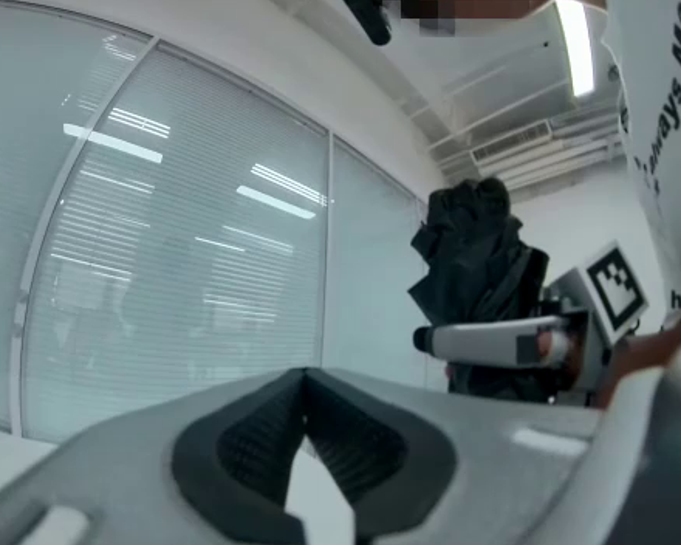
How far away from the viewer does the surface at (324, 294) sit? Give it in metres.
1.34 m
From the camera, how far is the surface at (311, 68)? Give it in metres.
1.64 m
checking depth order, the surface at (362, 237) or the surface at (158, 350) nearer the camera?
The surface at (158, 350)
the surface at (330, 130) further than 3.1 m from cam
(Y/N)
N
From where the camera stands, is the surface at (215, 172) or the surface at (127, 359) closer?
The surface at (127, 359)
